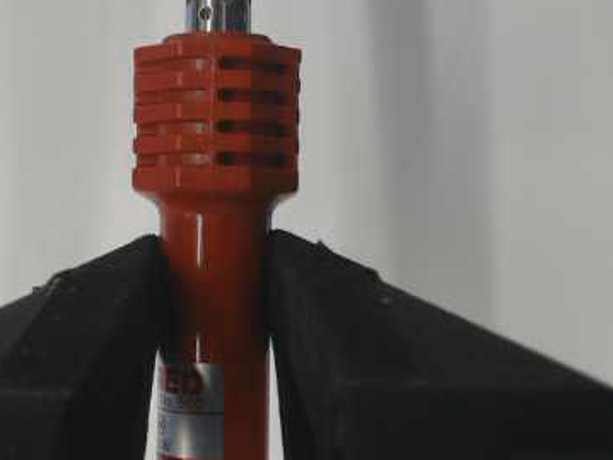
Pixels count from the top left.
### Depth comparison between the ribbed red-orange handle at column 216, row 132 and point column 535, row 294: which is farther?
point column 535, row 294

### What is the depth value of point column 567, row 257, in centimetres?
~24.8 centimetres

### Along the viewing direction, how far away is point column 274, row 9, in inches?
~8.9 inches

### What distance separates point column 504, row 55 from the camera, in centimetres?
~23.7 centimetres

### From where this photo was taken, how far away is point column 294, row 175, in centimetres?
~15.7 centimetres

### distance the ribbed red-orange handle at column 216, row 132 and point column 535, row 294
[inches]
~4.7 inches

